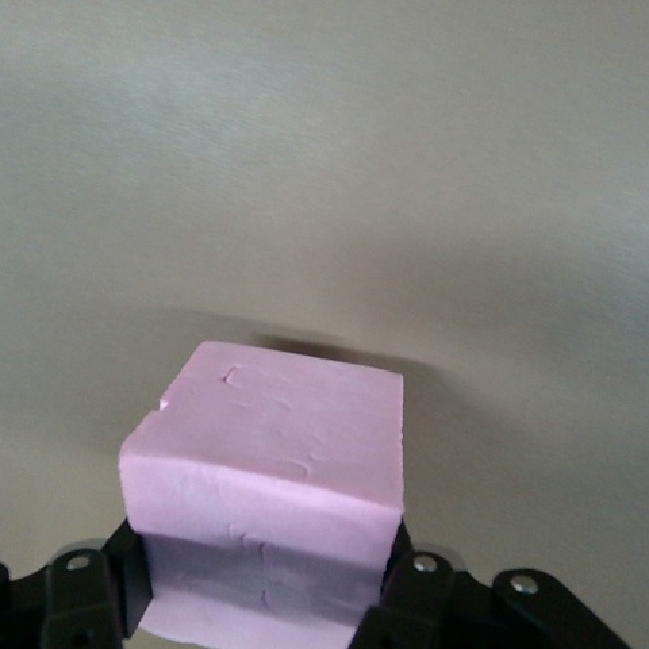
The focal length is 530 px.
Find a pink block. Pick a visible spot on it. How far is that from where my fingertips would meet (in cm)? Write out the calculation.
Where the fingertips would meet: pixel (270, 528), depth ≈ 16.4 cm
Pink block: pixel (264, 476), depth ≈ 11.0 cm
Forward = object depth - fingertip depth = 11.0 - 16.4 = -5.4 cm
Right of the fingertips ≈ 0.2 cm
Down from the fingertips ≈ -3.2 cm
Straight-line distance = √(forward² + right² + down²) = √((-5.4)² + 0.2² + (-3.2)²) = 6.3 cm
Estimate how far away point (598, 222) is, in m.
0.17
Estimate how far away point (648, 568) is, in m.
0.20
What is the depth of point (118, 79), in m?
0.18
